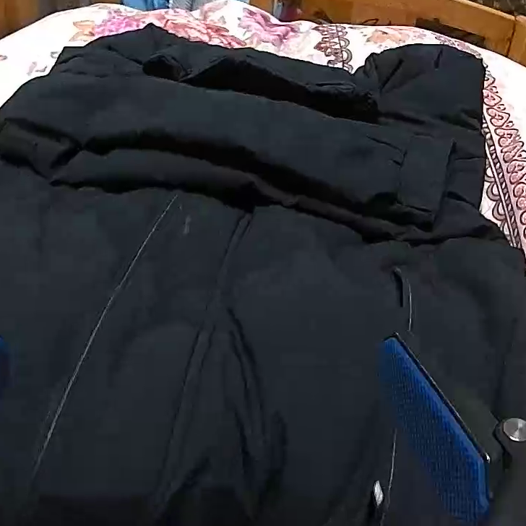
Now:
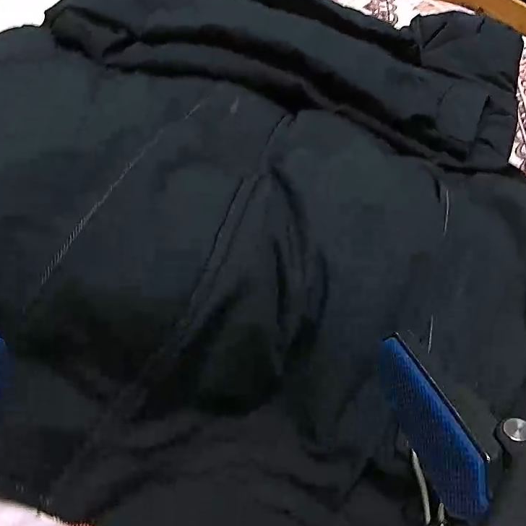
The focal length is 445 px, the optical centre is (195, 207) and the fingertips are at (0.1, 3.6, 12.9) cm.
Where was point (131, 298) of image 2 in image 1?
[107, 492]
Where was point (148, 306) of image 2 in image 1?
[123, 493]
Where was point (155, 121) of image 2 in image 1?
[108, 275]
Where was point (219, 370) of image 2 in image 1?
[198, 520]
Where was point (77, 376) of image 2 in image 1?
out of view
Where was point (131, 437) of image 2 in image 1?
out of view
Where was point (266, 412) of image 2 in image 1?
out of view
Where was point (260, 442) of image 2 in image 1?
out of view
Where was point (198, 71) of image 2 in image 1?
[146, 182]
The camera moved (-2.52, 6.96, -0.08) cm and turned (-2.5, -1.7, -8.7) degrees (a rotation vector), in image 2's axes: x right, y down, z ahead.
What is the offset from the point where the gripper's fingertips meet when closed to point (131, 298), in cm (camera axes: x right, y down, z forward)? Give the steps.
Same point in image 1: (107, 492)
Lens distortion: too large to triangulate
Depth by eye ≈ 16.2 cm
Right of the camera = (x - centre x) * depth / focal length = (131 - 195) * 16.2 / 445 = -2.3 cm
Down from the camera = (y - centre y) * depth / focal length = (298 - 207) * 16.2 / 445 = 3.3 cm
Offset = (right, down, depth) - fingertips = (-2.3, 3.3, 16.2) - (0.1, 3.6, 12.9) = (-2.4, -0.3, 3.3) cm
Would the fingertips close on that exact spot? no
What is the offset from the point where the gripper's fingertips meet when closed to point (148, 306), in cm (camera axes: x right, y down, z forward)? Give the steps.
Same point in image 1: (123, 493)
Lens distortion: too large to triangulate
Depth by eye ≈ 16.3 cm
Right of the camera = (x - centre x) * depth / focal length = (148 - 195) * 16.3 / 445 = -1.7 cm
Down from the camera = (y - centre y) * depth / focal length = (306 - 207) * 16.3 / 445 = 3.6 cm
Offset = (right, down, depth) - fingertips = (-1.7, 3.6, 16.3) - (0.1, 3.6, 12.9) = (-1.8, 0.0, 3.4) cm
Would the fingertips close on that exact spot? no
